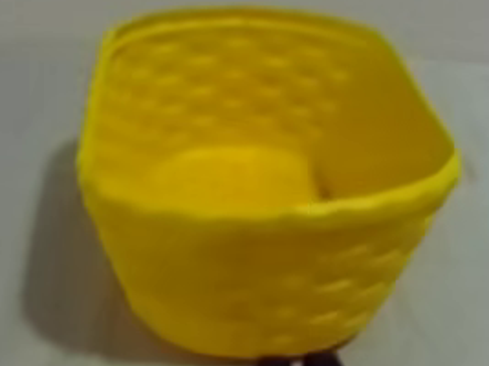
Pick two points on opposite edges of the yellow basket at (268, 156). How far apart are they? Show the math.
Real span ~ 17.2 cm
Opposite edges: (81, 183), (455, 183)
Span in the image = 455 - 81 = 374 px
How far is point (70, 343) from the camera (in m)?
0.381
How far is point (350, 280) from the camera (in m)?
0.345
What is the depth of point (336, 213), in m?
0.303
